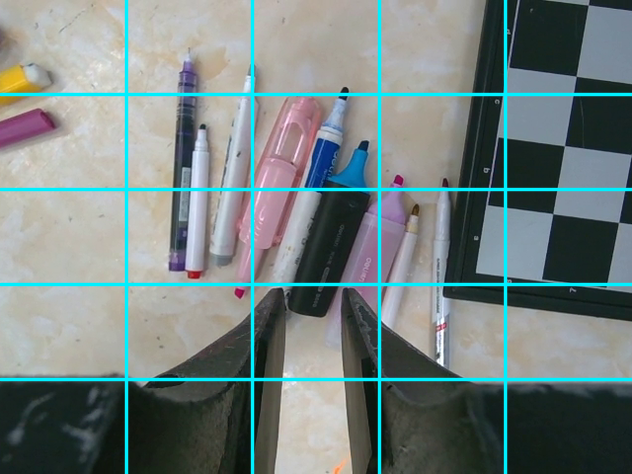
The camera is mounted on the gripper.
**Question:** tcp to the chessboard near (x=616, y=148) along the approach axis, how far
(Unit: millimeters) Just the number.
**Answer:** 98

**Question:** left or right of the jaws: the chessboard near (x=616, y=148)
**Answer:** right

